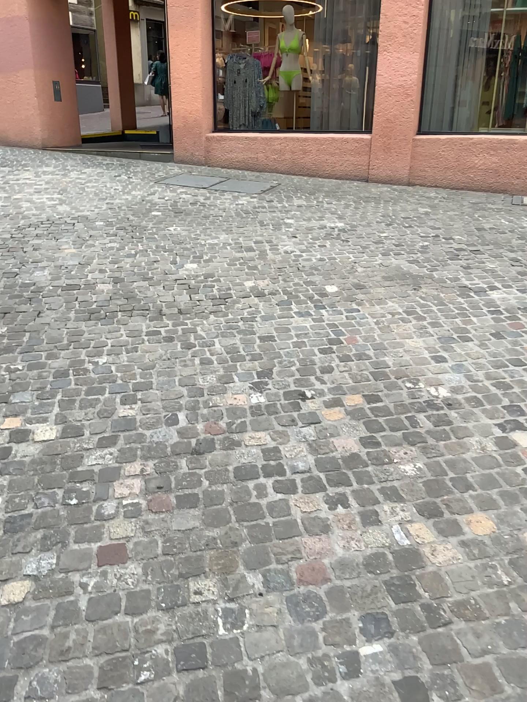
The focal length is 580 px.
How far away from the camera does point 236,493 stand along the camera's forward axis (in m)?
2.15

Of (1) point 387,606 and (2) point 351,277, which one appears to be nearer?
(1) point 387,606

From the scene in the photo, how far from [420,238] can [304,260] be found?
1165 mm

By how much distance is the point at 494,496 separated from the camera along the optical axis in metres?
2.13

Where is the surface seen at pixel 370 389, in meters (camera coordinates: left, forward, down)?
(-0.52, 2.81, 0.22)

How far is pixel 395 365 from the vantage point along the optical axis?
3033 mm

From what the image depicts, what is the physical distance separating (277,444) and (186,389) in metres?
0.60

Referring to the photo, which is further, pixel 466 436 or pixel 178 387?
pixel 178 387

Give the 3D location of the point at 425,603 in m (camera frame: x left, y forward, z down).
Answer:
(-0.48, 1.72, 0.77)

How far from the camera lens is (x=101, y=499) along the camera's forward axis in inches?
83.6

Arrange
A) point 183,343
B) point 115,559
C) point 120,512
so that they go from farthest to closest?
point 183,343 > point 120,512 > point 115,559

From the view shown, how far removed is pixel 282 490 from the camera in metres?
2.17

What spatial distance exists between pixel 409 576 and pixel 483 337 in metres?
1.88

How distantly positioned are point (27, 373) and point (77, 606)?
4.98ft

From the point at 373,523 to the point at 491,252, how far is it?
3.33 meters

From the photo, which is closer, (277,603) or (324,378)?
(277,603)

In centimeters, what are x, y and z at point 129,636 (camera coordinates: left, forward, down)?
(37, 163, 82)

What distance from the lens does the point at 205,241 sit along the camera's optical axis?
4887 mm

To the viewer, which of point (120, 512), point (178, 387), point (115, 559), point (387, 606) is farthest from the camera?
point (178, 387)

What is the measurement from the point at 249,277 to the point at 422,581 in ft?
9.01

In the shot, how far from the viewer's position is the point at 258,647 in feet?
5.23

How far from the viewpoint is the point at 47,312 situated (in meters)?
3.61

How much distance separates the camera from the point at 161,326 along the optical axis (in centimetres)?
345
